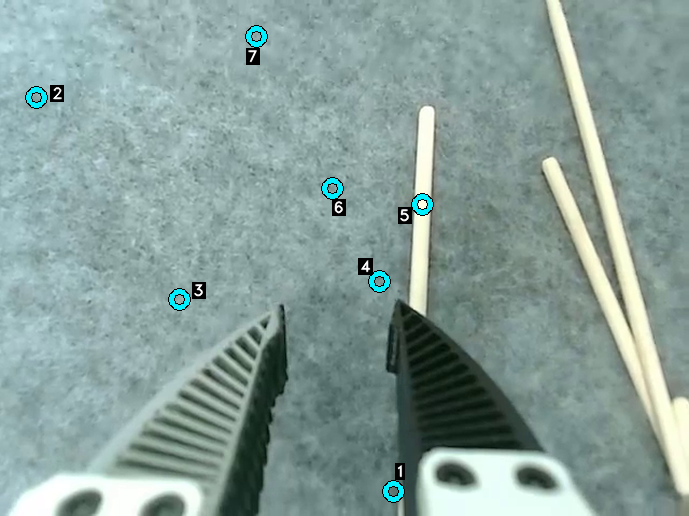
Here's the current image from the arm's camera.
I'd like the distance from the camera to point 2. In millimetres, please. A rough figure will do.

Estimated at 164mm.

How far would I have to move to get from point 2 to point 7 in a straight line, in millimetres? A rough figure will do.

Close to 79mm.

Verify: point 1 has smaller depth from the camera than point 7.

Yes

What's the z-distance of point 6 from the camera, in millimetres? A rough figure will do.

Approximately 174mm.

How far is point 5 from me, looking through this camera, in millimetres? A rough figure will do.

It's roughly 176mm from the lens.

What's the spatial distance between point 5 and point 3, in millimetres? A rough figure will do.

About 90mm.

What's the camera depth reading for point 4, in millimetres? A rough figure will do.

It's 169mm away.

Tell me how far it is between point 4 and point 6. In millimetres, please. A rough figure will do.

Somewhere around 37mm.

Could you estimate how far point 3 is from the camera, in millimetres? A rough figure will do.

I'd estimate 157mm.

